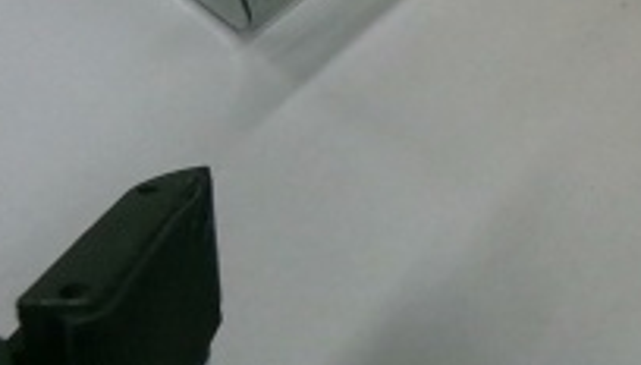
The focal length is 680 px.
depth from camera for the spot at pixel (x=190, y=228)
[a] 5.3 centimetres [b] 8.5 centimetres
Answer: [b]
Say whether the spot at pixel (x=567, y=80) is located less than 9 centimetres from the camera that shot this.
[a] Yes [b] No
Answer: [b]
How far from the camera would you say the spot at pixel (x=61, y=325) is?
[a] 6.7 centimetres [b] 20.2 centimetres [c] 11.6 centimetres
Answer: [a]
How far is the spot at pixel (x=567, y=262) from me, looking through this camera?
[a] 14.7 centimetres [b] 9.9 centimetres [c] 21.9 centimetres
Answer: [a]
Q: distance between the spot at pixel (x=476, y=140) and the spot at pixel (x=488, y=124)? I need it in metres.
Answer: 0.006 metres
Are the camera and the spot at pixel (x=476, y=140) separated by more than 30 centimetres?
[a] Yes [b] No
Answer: [b]
